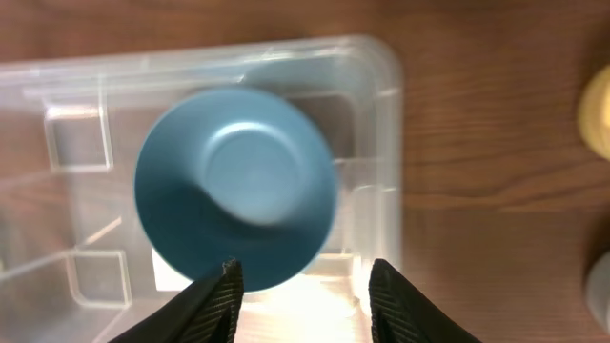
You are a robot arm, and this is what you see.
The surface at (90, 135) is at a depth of 35.2 centimetres.
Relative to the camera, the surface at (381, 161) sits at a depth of 31.3 centimetres.
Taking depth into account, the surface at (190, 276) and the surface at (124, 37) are 26.1 centimetres apart.
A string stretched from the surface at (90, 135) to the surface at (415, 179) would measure 36.3 centimetres.
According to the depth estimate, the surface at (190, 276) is 26.8 centimetres from the camera.
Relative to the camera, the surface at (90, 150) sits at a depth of 35.5 centimetres.
